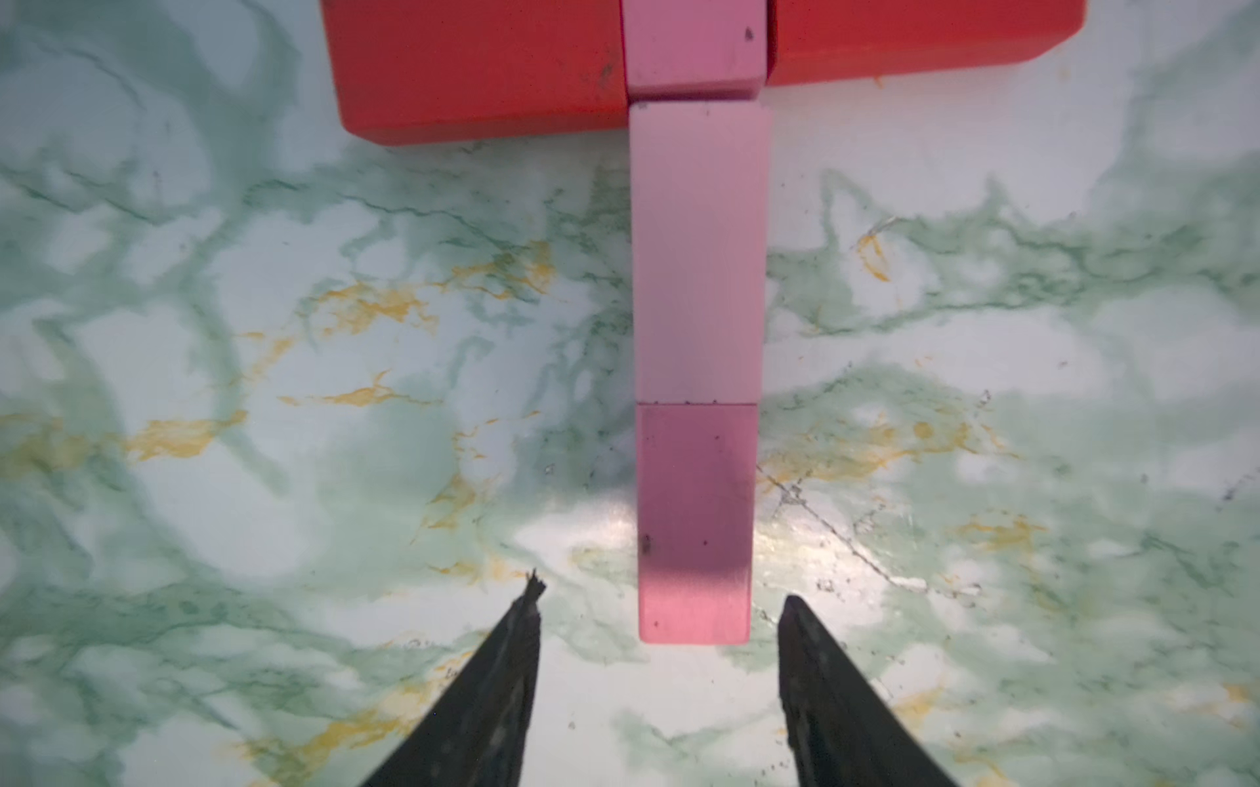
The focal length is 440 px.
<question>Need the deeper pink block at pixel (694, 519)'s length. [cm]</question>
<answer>5.9</answer>
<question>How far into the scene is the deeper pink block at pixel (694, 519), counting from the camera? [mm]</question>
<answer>105</answer>
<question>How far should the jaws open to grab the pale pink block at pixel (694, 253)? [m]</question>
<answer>0.029</answer>
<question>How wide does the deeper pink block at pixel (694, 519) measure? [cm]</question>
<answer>2.8</answer>
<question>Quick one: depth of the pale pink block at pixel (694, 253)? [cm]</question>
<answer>9.5</answer>
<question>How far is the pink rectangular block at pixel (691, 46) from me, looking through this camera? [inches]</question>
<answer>3.5</answer>
